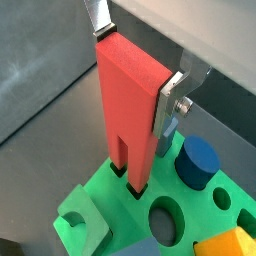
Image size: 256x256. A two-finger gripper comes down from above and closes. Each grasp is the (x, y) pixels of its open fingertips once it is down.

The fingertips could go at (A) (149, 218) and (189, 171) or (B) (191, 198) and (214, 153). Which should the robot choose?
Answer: B

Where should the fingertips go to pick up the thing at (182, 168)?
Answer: [[178, 142], [203, 196]]

